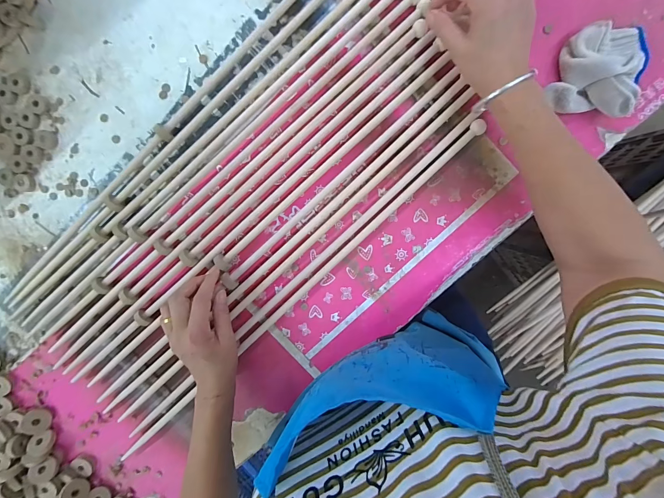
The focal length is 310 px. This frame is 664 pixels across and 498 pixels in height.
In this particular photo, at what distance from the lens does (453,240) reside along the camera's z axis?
1.382 feet

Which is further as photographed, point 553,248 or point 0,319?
point 0,319

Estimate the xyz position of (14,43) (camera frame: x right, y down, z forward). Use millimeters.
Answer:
(-428, -277, 414)

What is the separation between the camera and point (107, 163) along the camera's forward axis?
43.2cm

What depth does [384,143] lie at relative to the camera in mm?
408

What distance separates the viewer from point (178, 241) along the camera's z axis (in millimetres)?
434

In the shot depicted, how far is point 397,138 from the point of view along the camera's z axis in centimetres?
40.5

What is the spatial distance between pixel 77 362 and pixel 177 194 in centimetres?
30.3

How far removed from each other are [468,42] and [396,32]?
0.104m

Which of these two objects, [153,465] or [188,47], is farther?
[153,465]

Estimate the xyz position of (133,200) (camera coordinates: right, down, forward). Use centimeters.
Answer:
(-27.9, -6.8, 43.2)

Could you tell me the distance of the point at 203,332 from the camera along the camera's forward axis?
1.227 feet

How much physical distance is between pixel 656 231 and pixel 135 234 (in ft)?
3.073

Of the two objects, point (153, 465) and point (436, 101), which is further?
point (153, 465)

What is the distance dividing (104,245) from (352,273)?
0.356 meters

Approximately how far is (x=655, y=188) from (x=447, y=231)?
0.498 metres

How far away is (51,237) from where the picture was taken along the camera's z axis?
1.481 feet

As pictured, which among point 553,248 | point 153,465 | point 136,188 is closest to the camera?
point 553,248

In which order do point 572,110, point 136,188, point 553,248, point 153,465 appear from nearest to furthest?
point 553,248, point 572,110, point 136,188, point 153,465

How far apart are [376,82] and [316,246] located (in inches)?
9.04

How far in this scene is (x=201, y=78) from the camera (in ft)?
1.358

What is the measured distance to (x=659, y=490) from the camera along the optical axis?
0.160 metres

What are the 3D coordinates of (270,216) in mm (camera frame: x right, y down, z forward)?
(-86, -45, 431)
